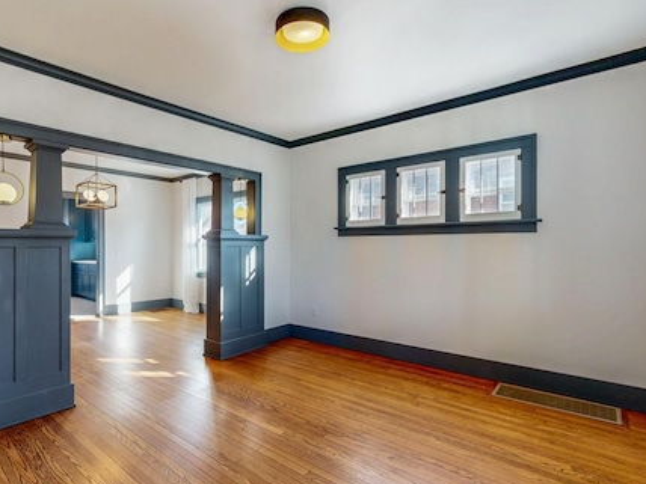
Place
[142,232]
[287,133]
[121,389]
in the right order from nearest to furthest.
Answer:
1. [121,389]
2. [287,133]
3. [142,232]

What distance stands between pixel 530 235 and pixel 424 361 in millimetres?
1563

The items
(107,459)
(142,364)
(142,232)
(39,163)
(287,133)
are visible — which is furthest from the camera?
(142,232)

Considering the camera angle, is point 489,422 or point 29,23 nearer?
point 29,23

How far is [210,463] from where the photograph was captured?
217 centimetres

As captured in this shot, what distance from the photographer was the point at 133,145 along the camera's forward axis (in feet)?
10.9

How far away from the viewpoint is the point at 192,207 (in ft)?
23.7

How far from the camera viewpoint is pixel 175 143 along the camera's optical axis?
12.2 ft

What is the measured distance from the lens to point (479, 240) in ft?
12.5

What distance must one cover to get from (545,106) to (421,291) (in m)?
1.95

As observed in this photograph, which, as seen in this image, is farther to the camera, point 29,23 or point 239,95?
point 239,95

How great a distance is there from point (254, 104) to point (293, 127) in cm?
86

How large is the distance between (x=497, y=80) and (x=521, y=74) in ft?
0.57

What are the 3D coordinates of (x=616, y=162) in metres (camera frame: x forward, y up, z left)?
(3.23, 0.60, -2.17)

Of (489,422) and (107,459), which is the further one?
(489,422)

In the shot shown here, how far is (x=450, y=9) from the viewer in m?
2.40

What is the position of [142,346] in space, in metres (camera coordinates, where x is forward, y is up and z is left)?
(4.59, -1.30, 2.27)

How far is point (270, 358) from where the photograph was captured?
425 cm

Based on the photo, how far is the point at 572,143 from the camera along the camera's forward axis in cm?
339

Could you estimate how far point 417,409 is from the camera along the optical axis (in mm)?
3069

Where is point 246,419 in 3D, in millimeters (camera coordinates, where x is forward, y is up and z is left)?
(2736, -1287, 564)

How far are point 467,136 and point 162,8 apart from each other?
9.40 feet

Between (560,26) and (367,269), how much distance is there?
268 cm
